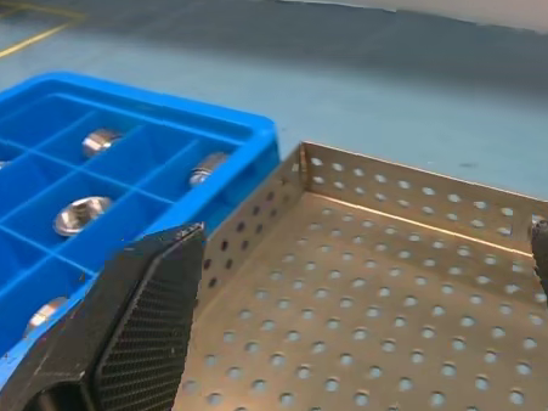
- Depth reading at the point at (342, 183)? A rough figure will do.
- The point at (342, 183) lies at roughly 32 cm from the camera.
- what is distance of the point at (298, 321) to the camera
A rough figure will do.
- From the lens, the point at (298, 321) is about 27 cm away.
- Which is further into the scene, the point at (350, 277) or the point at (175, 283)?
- Of the point at (350, 277) and the point at (175, 283), the one with the larger depth is the point at (350, 277).
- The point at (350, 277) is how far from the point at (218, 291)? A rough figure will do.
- The distance separating the point at (218, 291) and the point at (350, 277) is roughly 8 cm.
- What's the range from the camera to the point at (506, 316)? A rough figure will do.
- Relative to the camera, the point at (506, 316) sits at a depth of 25 cm.
